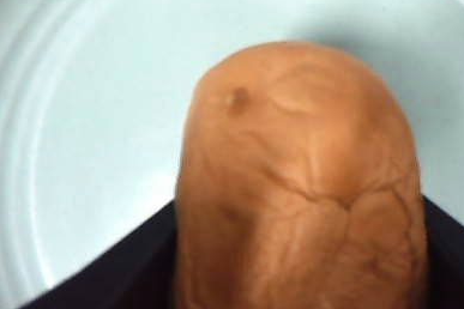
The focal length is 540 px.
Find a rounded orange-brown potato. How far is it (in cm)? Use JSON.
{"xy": [301, 268], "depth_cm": 8.7}
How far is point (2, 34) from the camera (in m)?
0.157
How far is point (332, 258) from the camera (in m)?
0.088
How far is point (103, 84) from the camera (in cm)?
16.0
